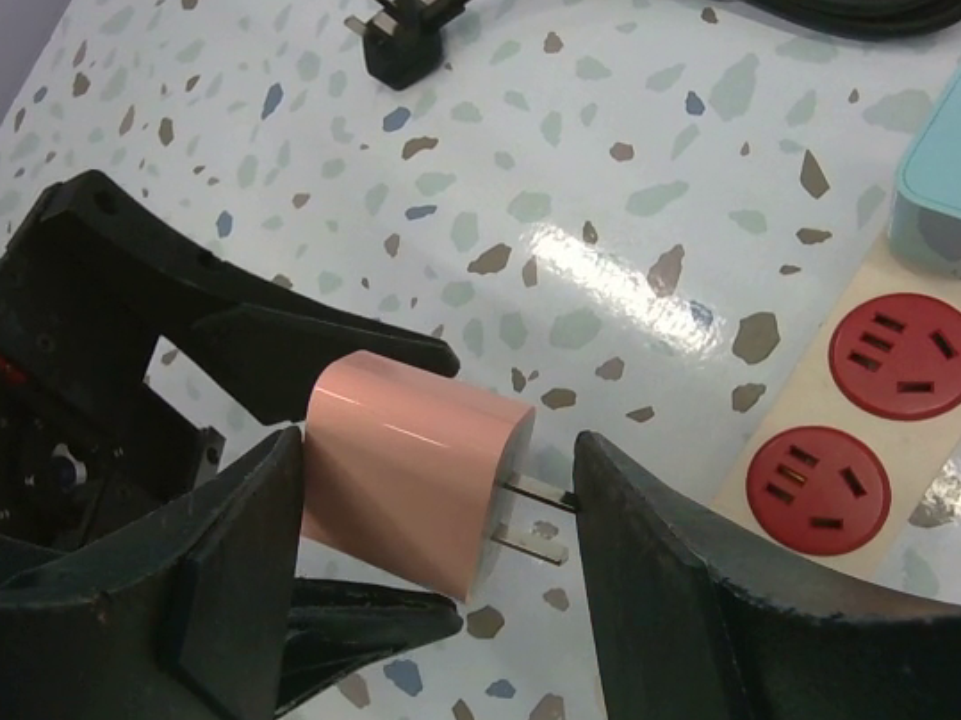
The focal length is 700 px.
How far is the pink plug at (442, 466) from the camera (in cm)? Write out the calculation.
True span ~ 4.2 cm
Edges: (405, 577), (469, 386)
Span in pixels = sqrt((469 - 405)**2 + (577 - 386)**2) = 201 px
Depth = focal length * true span / span in pixels = 700 * 4.2 / 201 = 14.6 cm
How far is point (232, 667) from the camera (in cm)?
9.6
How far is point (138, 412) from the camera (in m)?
0.212
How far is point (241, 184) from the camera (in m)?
0.384
